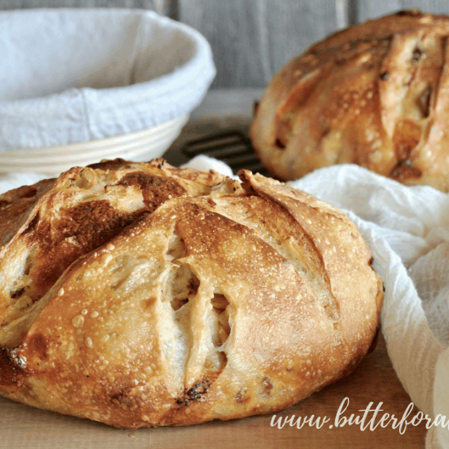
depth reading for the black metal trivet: 831 millimetres
